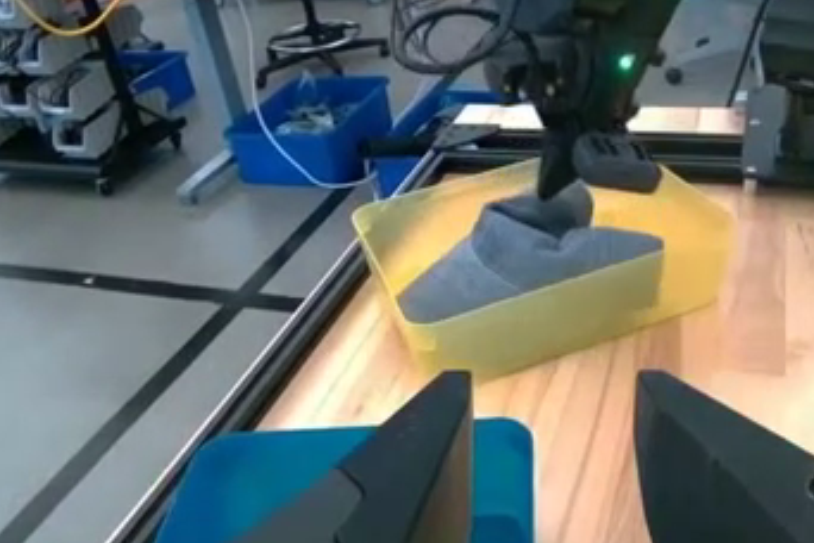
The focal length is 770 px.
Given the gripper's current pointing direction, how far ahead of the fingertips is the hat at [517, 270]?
0.388 metres.
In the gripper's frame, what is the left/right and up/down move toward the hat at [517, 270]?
Right 0.009 metres; down 0.116 metres.
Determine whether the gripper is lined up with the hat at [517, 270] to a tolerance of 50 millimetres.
No.
